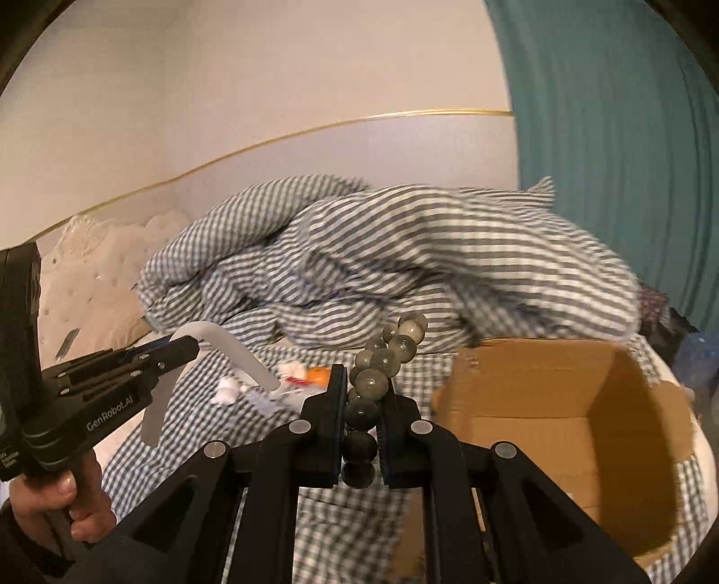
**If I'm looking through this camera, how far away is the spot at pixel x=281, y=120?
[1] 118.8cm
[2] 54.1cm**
1

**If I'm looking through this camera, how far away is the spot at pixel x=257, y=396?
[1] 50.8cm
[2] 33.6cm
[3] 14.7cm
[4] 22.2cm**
1

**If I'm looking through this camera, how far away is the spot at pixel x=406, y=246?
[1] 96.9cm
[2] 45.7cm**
2

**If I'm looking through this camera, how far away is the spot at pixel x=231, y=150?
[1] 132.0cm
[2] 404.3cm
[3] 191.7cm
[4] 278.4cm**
1

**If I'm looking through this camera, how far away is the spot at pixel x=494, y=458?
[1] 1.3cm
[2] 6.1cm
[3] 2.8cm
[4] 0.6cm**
2

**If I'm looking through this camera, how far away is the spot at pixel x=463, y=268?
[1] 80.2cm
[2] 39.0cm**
2

